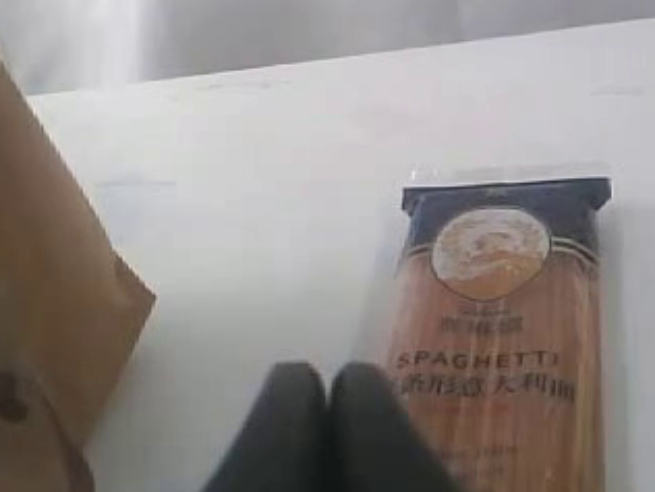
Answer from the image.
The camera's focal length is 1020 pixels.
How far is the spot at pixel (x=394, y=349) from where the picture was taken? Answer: 406 mm
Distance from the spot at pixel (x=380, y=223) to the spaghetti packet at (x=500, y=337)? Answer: 150 mm
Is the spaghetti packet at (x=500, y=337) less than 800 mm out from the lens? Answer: yes
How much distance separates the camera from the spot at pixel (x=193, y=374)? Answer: 451 mm
